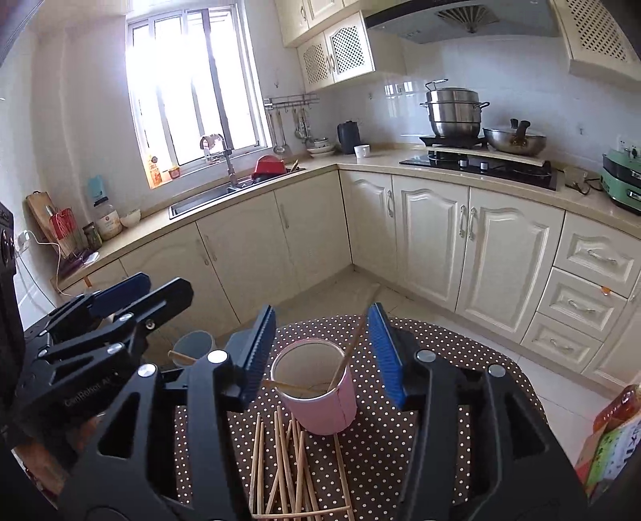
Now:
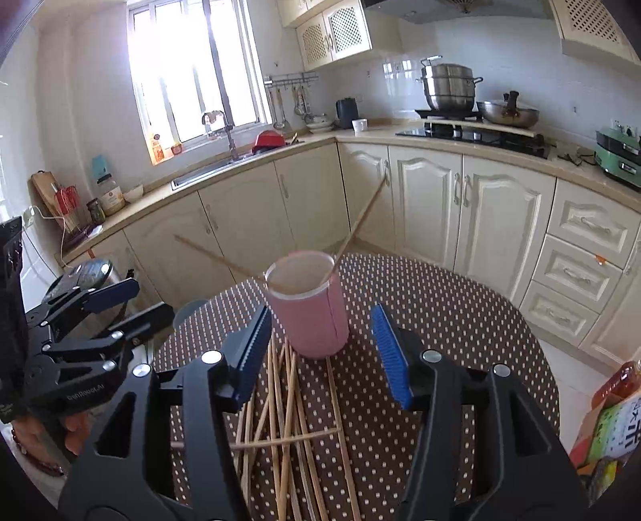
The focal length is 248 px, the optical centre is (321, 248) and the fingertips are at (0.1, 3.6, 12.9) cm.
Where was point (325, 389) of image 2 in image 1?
[333, 466]
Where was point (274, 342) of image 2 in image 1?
[280, 415]
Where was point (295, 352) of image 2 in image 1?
[303, 428]
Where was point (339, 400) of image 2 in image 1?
[347, 477]
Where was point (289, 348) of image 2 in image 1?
[296, 425]
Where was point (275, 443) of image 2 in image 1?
[287, 516]
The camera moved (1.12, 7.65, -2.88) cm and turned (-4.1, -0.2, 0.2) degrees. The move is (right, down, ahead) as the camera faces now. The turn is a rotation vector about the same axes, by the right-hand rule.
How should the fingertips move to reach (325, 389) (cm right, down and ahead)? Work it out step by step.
Same point in image 1: (333, 466)
Lens distortion: too large to triangulate
Estimated depth ≈ 24.7 cm
Right of the camera ≈ 0.4 cm
Down from the camera ≈ 16.0 cm
Offset = (right, down, depth) - fingertips = (0.4, 16.0, 24.7) - (0.1, 3.6, 12.9) = (0.3, 12.4, 11.8) cm
If I closed now, would that point be between the fingertips? no
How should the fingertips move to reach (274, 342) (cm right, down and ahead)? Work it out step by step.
Same point in image 1: (280, 415)
Lens distortion: too large to triangulate
Estimated depth ≈ 31.2 cm
Right of the camera ≈ -6.3 cm
Down from the camera ≈ 12.7 cm
Offset = (right, down, depth) - fingertips = (-6.3, 12.7, 31.2) - (0.1, 3.6, 12.9) = (-6.4, 9.1, 18.3) cm
If I closed now, would that point be between the fingertips? no
